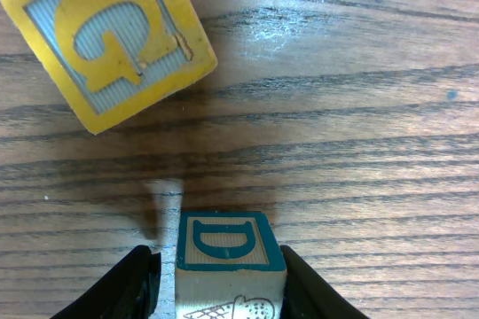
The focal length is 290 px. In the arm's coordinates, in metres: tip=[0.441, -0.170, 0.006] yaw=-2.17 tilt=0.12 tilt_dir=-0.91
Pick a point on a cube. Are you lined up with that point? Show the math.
Cube: at (231, 270)
Going straight down, the gripper lands at: (202, 261)
Gap right in the picture ≈ 0.007 m
Gap up in the picture ≈ 0.012 m, ignoring height (the point only appears below the landing spot because of the viewpoint)
Picture right, in the arm's axes = (cos(yaw), sin(yaw)) = (cos(-2.17), sin(-2.17)) = (-0.564, -0.826)
Picture up, in the arm's axes = (-sin(yaw), cos(yaw)) = (0.826, -0.564)
Move = gap right × picture right + gap up × picture up = 0.007 × (-0.564, -0.826) + 0.012 × (0.826, -0.564) = (0.006, -0.013) m
New position = tip + move = (0.441, -0.170) + (0.006, -0.013) = (0.447, -0.183) m
Distance to move = √(0.006² + (-0.013)²) = 0.014 m
Lined up (within 0.02 m)? 0.014 < 0.02, so yes
